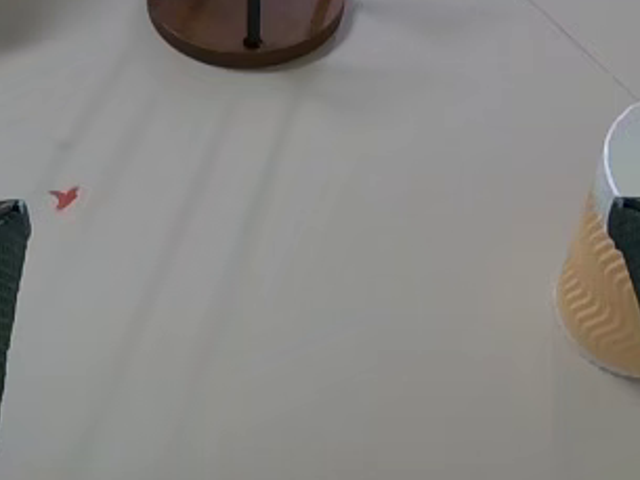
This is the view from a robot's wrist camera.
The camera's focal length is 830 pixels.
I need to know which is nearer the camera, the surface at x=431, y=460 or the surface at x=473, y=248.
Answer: The surface at x=431, y=460, it seems.
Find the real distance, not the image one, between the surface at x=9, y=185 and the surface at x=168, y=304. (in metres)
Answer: Estimated: 0.089 m.
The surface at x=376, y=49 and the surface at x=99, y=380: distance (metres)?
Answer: I get 0.210 m.
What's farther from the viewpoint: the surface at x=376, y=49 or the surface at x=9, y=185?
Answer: That would be the surface at x=376, y=49.
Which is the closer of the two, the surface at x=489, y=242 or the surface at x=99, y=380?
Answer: The closer one is the surface at x=99, y=380.
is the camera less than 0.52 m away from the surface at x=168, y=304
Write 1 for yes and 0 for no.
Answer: 1
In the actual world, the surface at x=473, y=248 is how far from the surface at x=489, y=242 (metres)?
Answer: ~0.008 m
